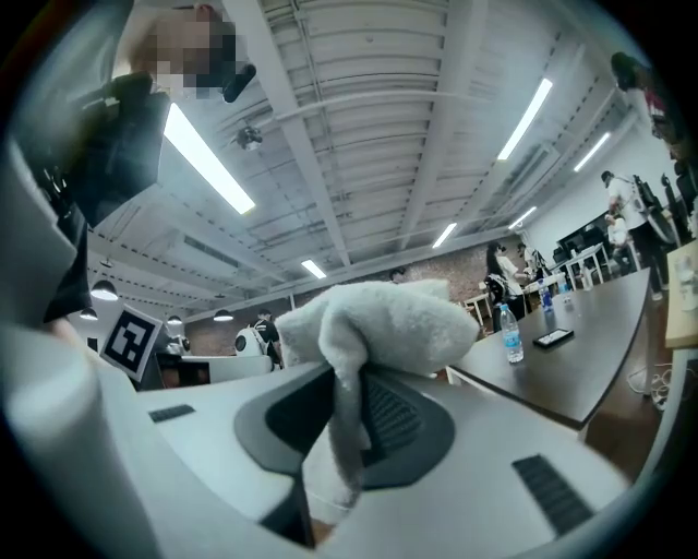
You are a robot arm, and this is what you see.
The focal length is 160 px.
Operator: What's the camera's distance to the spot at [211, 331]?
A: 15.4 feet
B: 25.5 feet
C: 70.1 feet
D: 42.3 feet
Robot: A
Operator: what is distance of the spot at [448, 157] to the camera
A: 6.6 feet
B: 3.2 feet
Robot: A
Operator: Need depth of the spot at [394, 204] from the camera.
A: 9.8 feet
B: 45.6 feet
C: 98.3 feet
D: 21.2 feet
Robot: A
